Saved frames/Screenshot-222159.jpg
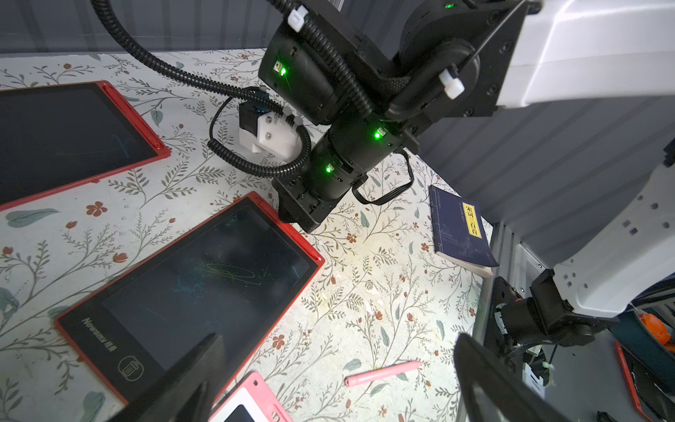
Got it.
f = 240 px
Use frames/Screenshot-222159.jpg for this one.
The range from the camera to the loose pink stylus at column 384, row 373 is 29.4 centimeters.
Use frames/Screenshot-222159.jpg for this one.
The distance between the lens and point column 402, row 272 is 39.7 centimeters.
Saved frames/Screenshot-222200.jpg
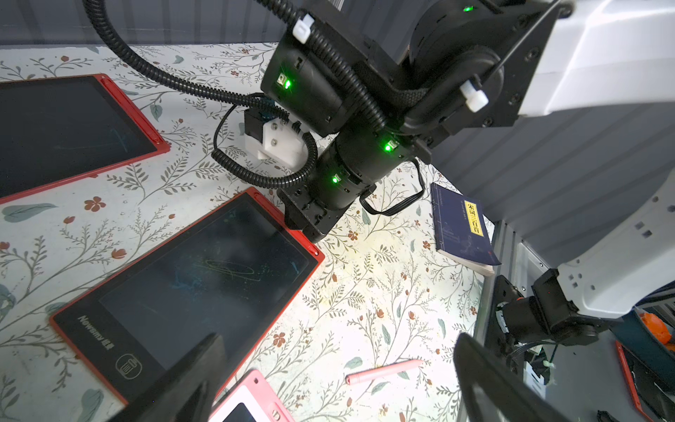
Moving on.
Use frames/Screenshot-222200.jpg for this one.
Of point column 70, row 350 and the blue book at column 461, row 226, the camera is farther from the blue book at column 461, row 226.
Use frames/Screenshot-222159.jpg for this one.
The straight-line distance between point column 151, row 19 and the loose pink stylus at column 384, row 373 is 63.2 centimeters.
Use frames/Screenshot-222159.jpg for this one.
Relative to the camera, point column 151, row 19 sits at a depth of 40.5 centimeters.
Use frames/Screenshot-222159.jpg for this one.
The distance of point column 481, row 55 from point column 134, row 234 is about 34.1 centimeters.
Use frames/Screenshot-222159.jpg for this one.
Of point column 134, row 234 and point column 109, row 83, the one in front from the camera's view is point column 134, row 234.
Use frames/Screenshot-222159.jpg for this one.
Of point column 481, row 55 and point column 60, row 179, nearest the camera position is point column 481, row 55.
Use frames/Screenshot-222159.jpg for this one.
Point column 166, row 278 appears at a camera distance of 24.5 centimeters.
